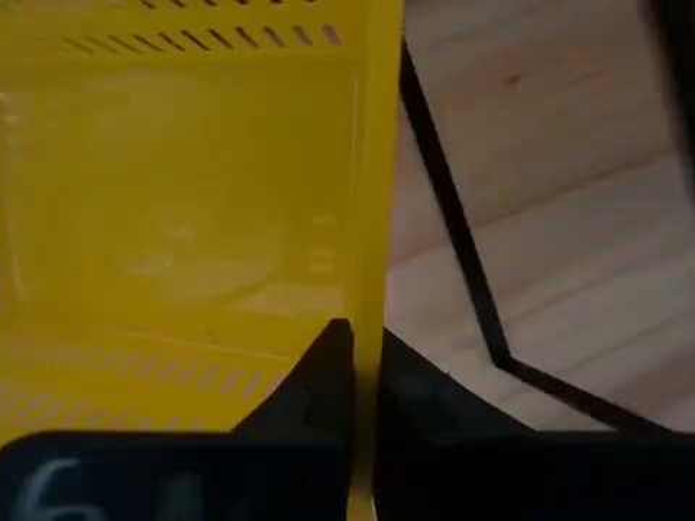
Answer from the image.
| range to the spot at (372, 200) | 7.6 cm |
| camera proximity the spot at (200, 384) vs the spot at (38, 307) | The spot at (200, 384) |
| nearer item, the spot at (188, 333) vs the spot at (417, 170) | The spot at (188, 333) |
